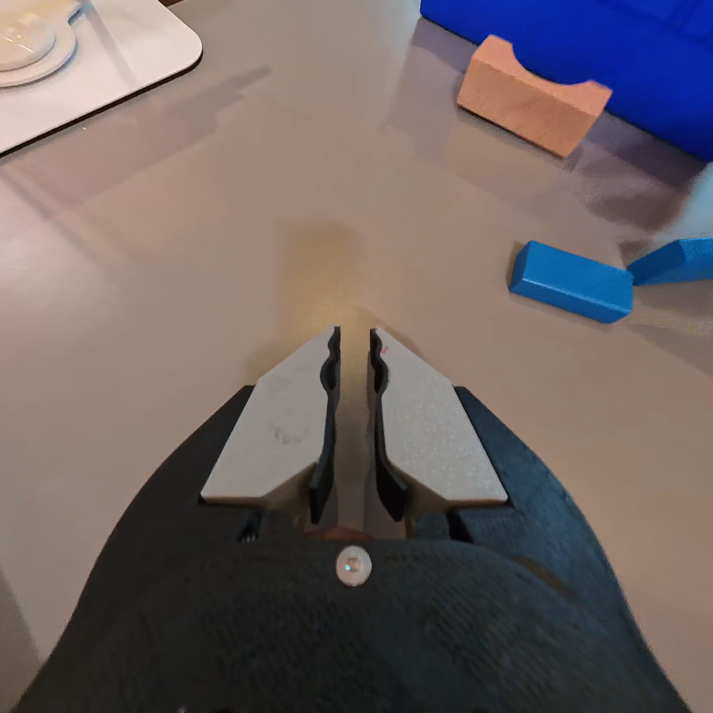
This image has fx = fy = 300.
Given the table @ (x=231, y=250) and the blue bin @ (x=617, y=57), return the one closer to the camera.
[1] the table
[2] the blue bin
[1] the table
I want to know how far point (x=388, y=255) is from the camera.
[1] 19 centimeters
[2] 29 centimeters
[1] 19 centimeters
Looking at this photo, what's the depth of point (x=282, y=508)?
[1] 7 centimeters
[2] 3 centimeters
[1] 7 centimeters
